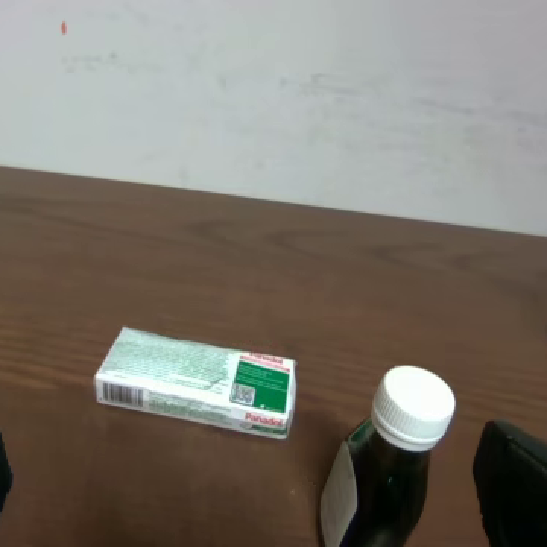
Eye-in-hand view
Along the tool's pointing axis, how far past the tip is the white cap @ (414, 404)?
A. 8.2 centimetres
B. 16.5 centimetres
A
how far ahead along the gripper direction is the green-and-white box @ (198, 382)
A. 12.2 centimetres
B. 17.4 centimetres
B
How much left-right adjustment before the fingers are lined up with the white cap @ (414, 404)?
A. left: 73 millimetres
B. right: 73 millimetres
B
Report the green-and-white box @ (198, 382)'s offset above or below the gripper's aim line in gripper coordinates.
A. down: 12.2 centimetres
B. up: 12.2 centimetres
A
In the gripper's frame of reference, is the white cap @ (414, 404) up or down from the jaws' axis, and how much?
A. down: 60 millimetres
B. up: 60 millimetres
A
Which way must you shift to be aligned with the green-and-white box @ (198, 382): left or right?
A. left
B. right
A
